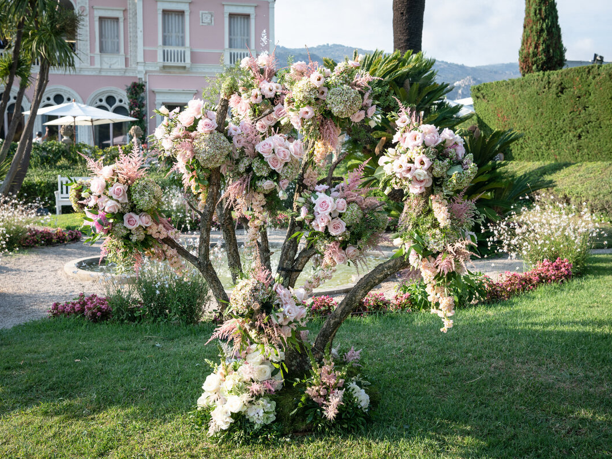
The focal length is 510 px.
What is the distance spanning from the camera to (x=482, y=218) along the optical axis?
265 cm

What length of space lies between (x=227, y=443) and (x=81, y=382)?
4.99 ft

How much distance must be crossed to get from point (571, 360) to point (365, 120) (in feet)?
8.68

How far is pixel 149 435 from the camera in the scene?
3.19 metres

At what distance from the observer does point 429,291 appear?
9.10ft

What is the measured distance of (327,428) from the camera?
123 inches

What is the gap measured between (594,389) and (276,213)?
8.55 feet

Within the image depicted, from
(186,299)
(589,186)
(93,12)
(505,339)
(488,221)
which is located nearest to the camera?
(505,339)

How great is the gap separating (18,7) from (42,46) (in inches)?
42.4

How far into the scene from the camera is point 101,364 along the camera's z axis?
4284 mm

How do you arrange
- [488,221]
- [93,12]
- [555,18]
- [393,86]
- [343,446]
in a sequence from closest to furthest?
[343,446] < [393,86] < [488,221] < [555,18] < [93,12]

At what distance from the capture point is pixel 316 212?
2819 millimetres

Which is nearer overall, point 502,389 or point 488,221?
point 502,389

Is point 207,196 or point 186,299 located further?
point 186,299

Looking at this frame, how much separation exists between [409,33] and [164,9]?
614 inches

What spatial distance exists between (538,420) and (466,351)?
1.14 meters

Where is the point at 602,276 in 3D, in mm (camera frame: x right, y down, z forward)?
(3937, 621, 6829)

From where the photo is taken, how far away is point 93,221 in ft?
9.38

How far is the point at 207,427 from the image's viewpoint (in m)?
3.26

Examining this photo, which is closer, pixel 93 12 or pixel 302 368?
pixel 302 368

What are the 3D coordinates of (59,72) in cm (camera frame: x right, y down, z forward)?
(-1033, -657, 2125)

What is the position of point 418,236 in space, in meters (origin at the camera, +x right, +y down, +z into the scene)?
(0.57, 0.04, 2.60)

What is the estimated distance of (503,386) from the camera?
3738 millimetres
